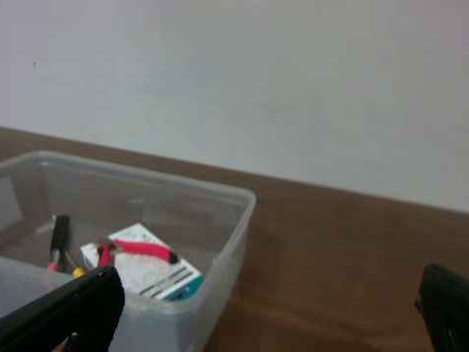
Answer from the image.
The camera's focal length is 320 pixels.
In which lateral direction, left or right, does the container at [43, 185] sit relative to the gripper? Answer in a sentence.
It's left for the container.
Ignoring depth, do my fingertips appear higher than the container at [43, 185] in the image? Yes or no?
No.
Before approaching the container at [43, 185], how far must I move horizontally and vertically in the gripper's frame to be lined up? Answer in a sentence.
Go 30.1 centimetres left and 11.8 centimetres down.
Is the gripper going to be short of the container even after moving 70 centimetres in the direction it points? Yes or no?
no
